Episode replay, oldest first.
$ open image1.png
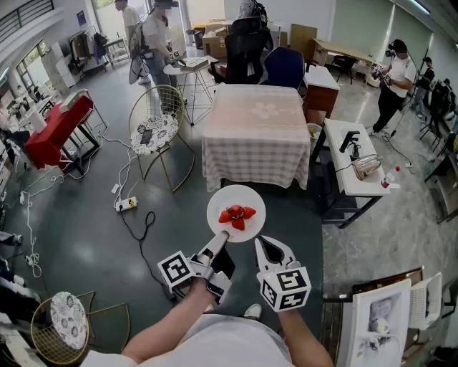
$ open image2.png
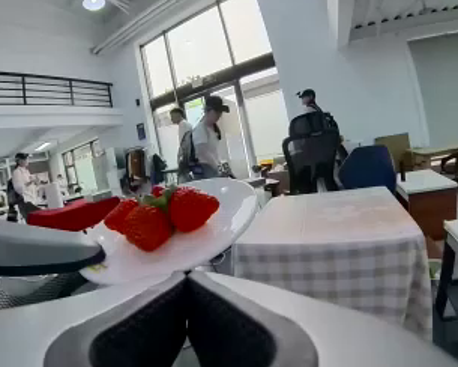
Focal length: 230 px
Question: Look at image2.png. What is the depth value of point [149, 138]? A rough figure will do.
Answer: 5.5 metres

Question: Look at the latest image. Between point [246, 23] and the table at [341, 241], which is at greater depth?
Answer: point [246, 23]

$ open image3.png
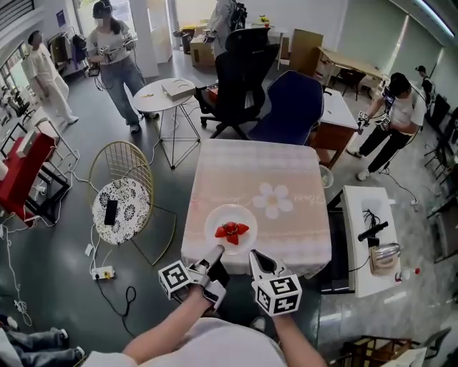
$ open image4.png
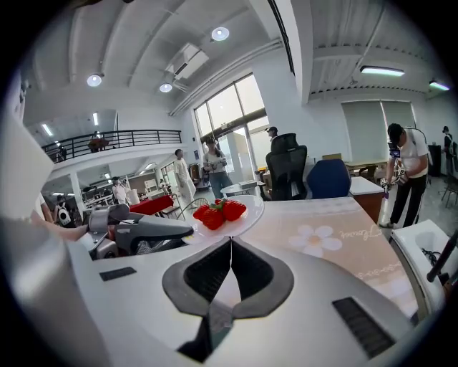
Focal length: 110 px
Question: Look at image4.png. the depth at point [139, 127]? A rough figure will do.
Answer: 3.8 metres

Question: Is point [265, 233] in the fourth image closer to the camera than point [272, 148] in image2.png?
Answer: yes

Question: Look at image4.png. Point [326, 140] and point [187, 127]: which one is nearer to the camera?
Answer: point [326, 140]

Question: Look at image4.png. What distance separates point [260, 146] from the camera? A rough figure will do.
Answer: 4.0 metres

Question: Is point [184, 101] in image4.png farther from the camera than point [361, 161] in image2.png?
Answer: yes

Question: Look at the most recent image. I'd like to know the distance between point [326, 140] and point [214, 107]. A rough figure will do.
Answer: 4.8 metres

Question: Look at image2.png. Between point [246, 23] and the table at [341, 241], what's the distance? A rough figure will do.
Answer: 5.3 metres

